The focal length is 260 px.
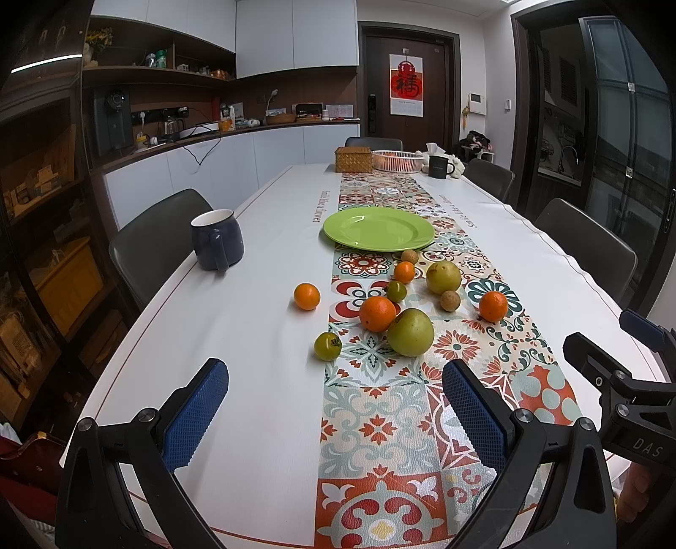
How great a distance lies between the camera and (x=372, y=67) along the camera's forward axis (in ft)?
5.879

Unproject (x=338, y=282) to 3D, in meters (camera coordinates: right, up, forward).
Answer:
(0.004, 0.006, 0.376)

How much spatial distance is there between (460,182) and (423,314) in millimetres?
967

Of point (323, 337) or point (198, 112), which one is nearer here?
point (323, 337)

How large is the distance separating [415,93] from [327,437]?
9.028ft

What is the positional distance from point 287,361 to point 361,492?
0.503 feet

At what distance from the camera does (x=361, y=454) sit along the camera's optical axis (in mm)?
180

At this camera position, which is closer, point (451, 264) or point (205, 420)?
point (205, 420)

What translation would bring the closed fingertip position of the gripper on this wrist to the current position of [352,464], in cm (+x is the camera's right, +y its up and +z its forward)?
(1.4, -10.7, 4.2)

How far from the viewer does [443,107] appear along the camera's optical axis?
196.4 centimetres

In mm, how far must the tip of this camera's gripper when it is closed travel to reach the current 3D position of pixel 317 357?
144

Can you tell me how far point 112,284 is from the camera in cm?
79.8

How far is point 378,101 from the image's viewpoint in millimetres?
2005

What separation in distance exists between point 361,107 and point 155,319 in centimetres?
235.2

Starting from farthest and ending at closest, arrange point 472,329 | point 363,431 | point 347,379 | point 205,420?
1. point 472,329
2. point 347,379
3. point 363,431
4. point 205,420

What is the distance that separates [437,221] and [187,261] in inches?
21.70

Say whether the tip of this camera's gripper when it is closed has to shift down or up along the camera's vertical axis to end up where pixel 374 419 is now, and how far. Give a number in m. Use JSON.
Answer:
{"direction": "down", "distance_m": 0.082}

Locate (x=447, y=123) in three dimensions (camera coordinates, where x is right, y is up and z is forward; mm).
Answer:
(1110, 1618, 2032)

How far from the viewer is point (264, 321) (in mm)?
315

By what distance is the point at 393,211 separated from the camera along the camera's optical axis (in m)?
0.566

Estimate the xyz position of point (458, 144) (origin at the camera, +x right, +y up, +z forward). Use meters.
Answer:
(1.173, 1.355, 2.001)

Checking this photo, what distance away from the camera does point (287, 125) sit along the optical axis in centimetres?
180.6

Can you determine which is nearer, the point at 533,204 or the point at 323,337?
the point at 323,337

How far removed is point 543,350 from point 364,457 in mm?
256

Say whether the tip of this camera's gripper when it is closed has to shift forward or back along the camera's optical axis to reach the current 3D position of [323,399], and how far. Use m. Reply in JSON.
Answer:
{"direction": "forward", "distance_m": 0.095}

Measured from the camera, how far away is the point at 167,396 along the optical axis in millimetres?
217

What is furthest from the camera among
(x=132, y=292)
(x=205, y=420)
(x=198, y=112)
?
(x=198, y=112)
